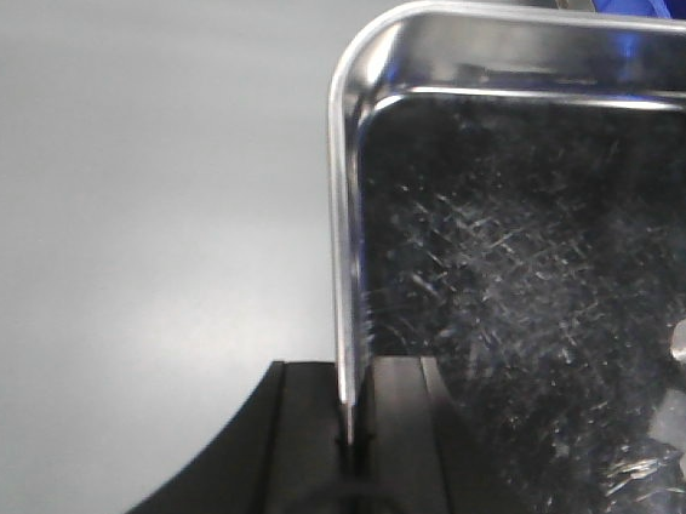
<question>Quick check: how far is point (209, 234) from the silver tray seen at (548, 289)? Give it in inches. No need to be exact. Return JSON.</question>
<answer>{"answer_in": 45}</answer>
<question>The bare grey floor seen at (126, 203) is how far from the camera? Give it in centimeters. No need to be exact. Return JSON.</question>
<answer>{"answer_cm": 124}</answer>
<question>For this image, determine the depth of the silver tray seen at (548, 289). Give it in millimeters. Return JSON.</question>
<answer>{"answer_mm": 160}</answer>
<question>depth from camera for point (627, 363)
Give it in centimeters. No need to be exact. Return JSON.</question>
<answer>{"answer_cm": 16}</answer>
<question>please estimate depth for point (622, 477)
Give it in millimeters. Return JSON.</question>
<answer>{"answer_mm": 149}</answer>
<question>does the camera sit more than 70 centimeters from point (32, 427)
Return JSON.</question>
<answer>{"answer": true}</answer>
